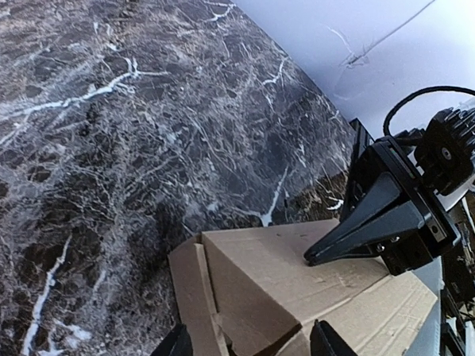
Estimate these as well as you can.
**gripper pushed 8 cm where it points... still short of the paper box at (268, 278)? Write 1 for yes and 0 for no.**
0

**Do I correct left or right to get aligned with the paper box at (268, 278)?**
Right

